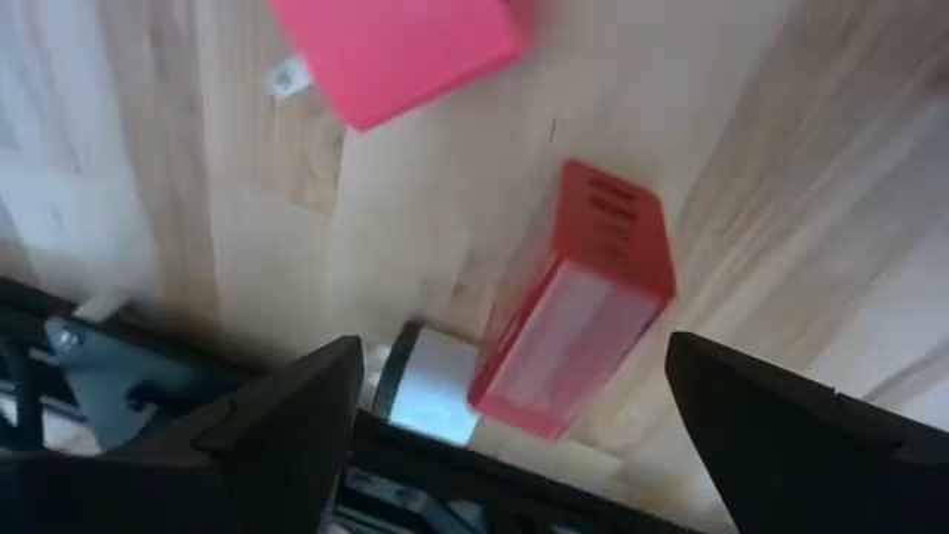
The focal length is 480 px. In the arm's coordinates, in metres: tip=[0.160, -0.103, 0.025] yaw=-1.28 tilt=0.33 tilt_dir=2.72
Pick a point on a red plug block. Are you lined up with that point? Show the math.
Red plug block: pixel (587, 287)
Going straight down, the gripper lands at: (523, 349)
Error right in the picture ≈ 0.012 m
Error up in the picture ≈ 0.020 m
Picture right, in the arm's axes = (cos(yaw), sin(yaw)) = (cos(-1.28), sin(-1.28)) = (0.287, -0.958)
Picture up, in the arm's axes = (-sin(yaw), cos(yaw)) = (0.958, 0.287)
Move = error right * picture right + error up * picture up = 0.012 * (0.287, -0.958) + 0.020 * (0.958, 0.287) = (0.023, -0.006) m
New position = tip + move = (0.160, -0.103) + (0.023, -0.006) = (0.183, -0.109) m
Distance to move = sqrt(0.023^2 + (-0.006)^2) = 0.024 m
Lined up (within 0.02 m)? 0.024 >= 0.02, so no
